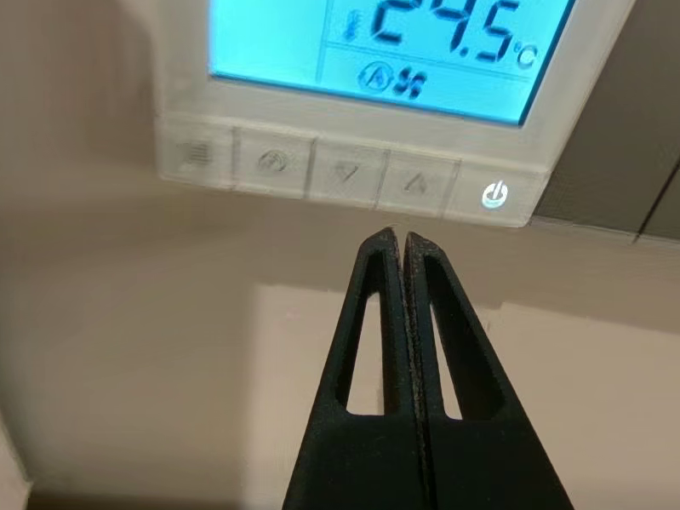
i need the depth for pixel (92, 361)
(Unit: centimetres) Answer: about 18.9 cm
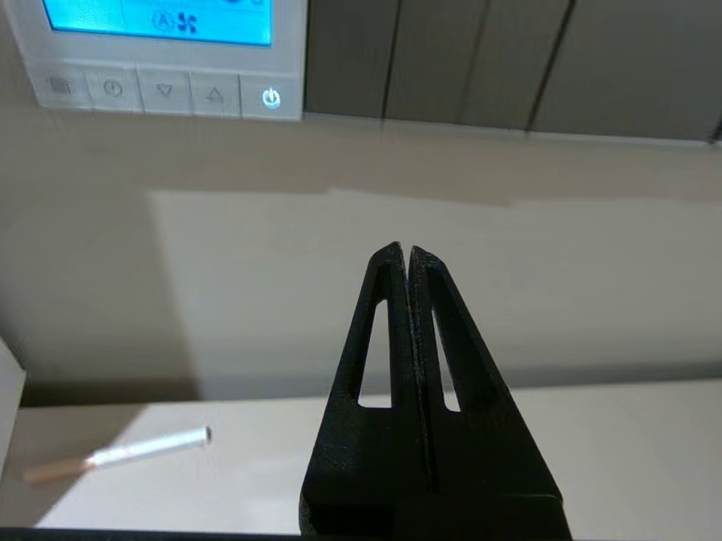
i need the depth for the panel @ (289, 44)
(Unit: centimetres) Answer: about 15.6 cm
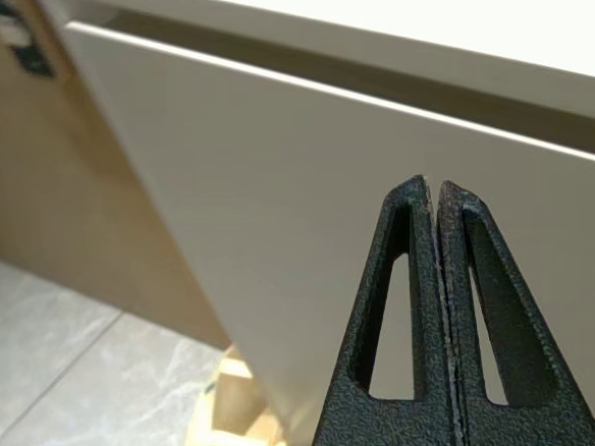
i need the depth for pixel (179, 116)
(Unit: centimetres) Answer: about 48.1 cm
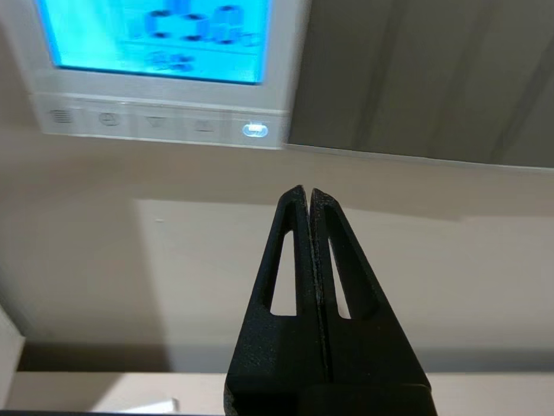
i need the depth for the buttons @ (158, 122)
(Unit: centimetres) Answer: about 13.4 cm
